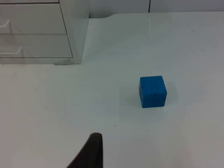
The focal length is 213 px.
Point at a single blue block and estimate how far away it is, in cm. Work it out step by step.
Position in the image: (153, 91)
Edges: (151, 76), (154, 107)
Size in the image = sqrt((154 - 151)^2 + (107 - 76)^2) = 31 px
True size ≈ 6.7 cm
Depth = focal length * true size / size in the image = 213 * 6.7 / 31 = 46.0 cm
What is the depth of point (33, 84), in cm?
53.2
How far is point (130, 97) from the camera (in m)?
0.491
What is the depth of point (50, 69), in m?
0.563
